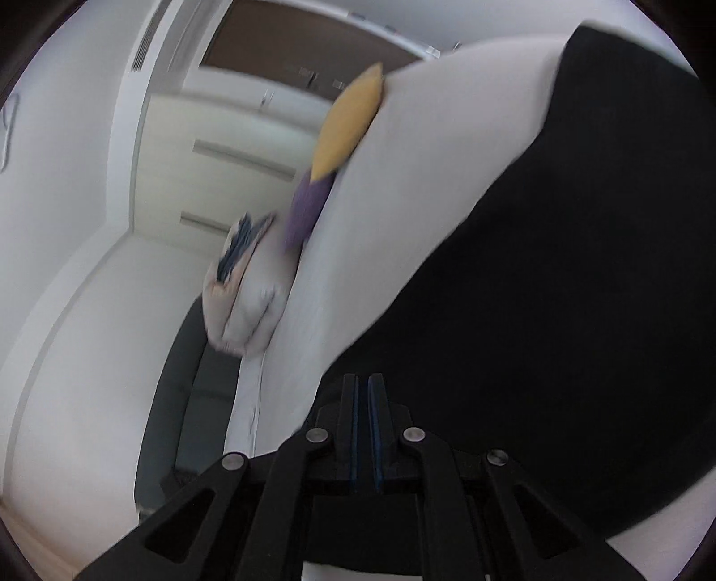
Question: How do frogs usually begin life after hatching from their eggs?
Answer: Most frogs begin life as tadpoles that swim in water.

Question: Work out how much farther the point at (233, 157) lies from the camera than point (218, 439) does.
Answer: 54.2 cm

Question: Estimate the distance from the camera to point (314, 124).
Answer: 215.2 cm

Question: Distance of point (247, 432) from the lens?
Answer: 110.7 cm

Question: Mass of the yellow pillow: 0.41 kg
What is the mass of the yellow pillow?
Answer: 0.41 kg

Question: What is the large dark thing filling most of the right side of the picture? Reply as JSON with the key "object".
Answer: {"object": "black cloth"}

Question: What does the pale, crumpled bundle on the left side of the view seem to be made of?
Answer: soft fabric

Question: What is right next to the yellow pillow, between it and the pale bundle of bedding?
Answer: a purple pillow

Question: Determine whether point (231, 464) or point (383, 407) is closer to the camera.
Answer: point (231, 464)

